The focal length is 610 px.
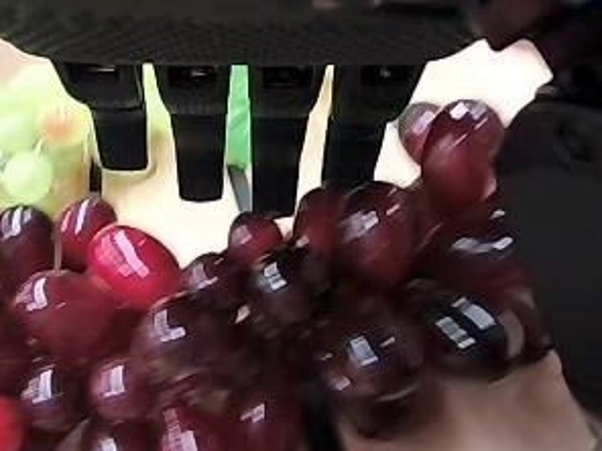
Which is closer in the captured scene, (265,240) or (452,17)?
(452,17)

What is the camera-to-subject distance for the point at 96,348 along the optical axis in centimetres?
15.3

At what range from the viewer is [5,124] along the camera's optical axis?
0.261 metres

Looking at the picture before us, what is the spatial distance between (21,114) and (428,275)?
0.653ft

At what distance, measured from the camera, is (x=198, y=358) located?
14.4cm

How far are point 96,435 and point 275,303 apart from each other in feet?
0.177

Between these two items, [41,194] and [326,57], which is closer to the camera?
[326,57]

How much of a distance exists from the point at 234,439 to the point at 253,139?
0.070 m

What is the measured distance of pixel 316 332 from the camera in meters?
0.151

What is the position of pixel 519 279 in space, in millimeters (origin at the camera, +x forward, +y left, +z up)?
(148, -49, -12)

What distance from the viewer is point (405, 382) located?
0.138 m

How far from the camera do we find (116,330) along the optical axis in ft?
0.513

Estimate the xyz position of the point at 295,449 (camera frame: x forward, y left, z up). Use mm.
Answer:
(149, 1, -55)

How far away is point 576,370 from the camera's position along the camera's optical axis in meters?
0.086

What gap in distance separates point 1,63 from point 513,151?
0.355 m

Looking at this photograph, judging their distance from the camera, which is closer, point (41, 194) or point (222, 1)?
point (222, 1)

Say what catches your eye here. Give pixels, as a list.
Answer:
- red grapes (137, 372)

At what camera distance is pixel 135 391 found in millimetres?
144
